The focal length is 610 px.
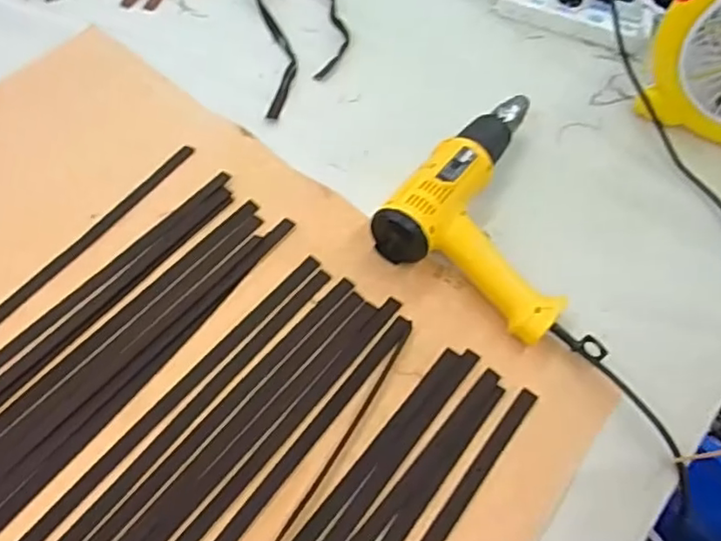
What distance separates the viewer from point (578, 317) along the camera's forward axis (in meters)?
0.679

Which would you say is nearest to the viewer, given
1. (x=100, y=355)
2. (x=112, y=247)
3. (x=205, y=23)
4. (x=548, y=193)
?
(x=100, y=355)

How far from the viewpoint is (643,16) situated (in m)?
0.909

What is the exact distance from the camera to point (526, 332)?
63.5 cm

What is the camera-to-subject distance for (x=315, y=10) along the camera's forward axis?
0.873 metres

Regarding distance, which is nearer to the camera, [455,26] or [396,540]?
[396,540]

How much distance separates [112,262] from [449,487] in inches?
15.58

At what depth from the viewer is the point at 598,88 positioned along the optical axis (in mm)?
877

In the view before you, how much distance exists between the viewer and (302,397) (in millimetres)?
582

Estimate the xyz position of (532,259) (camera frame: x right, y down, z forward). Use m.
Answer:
(0.188, -0.013, 0.726)

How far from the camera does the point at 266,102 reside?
775 mm

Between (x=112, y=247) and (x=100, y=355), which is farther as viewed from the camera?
(x=112, y=247)

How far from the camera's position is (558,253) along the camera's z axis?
0.727m

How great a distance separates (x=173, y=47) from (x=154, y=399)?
496 millimetres

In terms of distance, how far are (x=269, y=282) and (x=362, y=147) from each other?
0.784ft

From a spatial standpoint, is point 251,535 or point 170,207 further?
point 170,207

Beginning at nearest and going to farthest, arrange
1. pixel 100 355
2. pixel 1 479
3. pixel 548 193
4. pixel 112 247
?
pixel 1 479
pixel 100 355
pixel 112 247
pixel 548 193

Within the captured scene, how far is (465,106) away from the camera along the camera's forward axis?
0.827 meters

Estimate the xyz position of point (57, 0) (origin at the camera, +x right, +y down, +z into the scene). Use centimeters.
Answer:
(-43.2, -38.8, 81.8)

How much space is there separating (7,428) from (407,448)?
0.365 metres

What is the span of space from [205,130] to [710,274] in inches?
23.02

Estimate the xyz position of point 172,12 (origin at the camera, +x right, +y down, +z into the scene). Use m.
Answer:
(-0.268, -0.368, 0.840)

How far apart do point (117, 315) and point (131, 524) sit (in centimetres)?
20.0
